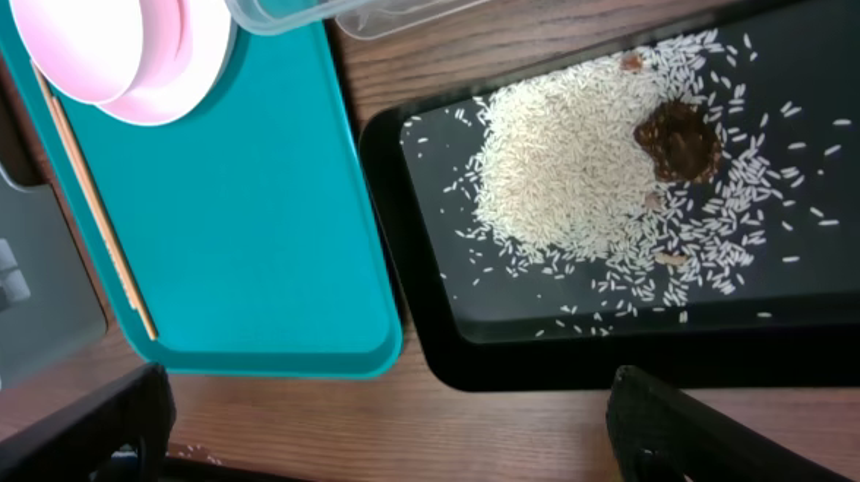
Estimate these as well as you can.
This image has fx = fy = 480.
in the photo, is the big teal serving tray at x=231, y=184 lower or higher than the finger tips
Higher
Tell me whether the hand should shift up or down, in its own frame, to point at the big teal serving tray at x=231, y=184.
Down
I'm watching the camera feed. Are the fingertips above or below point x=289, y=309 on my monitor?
Below
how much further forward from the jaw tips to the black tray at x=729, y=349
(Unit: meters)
Approximately 0.140 meters
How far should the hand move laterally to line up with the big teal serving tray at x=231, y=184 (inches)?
Left: 4.9 inches
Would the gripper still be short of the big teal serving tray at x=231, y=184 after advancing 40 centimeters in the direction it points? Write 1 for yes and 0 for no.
0
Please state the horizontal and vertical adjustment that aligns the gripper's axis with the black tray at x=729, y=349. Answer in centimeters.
Right: 19.2 centimeters; down: 10.7 centimeters
